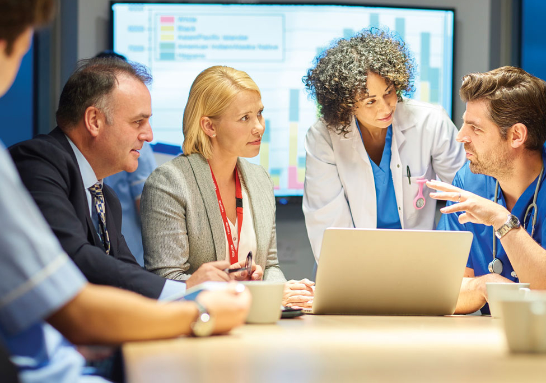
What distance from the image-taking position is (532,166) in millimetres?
2283

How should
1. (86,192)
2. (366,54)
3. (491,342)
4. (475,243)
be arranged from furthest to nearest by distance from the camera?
1. (366,54)
2. (475,243)
3. (86,192)
4. (491,342)

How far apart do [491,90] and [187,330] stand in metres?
1.74

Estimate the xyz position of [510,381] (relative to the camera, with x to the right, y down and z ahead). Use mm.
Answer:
(300, 239, 777)

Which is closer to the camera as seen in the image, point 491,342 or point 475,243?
point 491,342

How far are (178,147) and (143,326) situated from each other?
294cm

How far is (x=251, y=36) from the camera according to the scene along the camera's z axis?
152 inches

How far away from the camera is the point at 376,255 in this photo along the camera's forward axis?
153cm

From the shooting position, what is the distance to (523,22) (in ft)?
13.3

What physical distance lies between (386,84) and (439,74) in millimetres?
1396

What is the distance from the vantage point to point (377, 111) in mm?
2727

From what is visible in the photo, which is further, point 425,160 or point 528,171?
point 425,160

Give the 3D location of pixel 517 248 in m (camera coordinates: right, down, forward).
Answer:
(0.79, 0.18, 1.99)

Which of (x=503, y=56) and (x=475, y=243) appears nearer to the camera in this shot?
(x=475, y=243)

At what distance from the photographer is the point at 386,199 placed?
284cm

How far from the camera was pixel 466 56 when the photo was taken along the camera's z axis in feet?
13.2

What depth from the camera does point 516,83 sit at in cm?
234

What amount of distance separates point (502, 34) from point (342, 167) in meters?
1.97

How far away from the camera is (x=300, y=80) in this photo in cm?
390

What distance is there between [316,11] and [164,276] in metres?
2.37

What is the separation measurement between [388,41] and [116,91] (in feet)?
4.74

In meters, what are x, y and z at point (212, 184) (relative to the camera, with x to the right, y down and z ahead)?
(-0.23, -0.03, 2.34)

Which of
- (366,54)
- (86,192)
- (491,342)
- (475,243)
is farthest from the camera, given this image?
(366,54)
